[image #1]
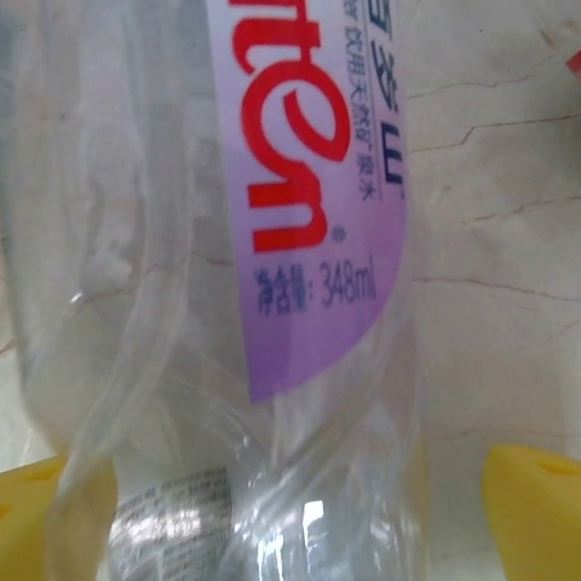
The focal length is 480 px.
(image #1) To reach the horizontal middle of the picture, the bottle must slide right.
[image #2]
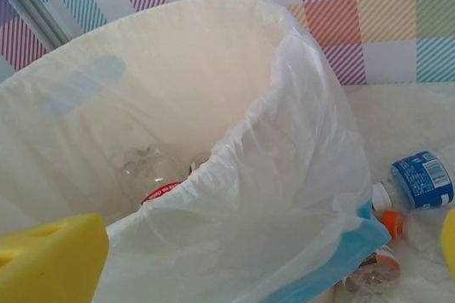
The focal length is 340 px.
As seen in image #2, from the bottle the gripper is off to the left.
